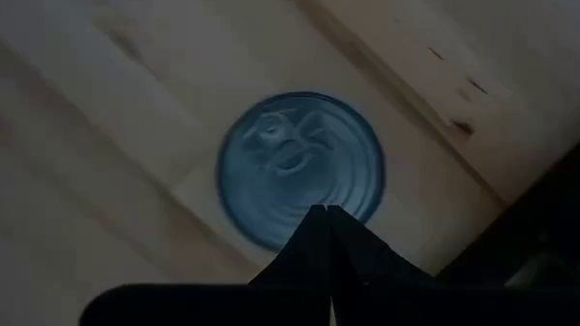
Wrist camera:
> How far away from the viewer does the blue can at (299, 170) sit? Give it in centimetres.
Depth: 19.3 centimetres.
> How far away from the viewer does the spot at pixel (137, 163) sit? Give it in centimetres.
Depth: 19.5 centimetres.
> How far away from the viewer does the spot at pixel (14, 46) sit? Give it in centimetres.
Depth: 18.3 centimetres.
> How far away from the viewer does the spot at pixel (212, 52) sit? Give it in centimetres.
Depth: 18.3 centimetres.
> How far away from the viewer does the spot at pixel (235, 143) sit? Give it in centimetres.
Depth: 19.2 centimetres.
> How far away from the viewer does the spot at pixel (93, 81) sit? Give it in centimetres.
Depth: 18.6 centimetres.
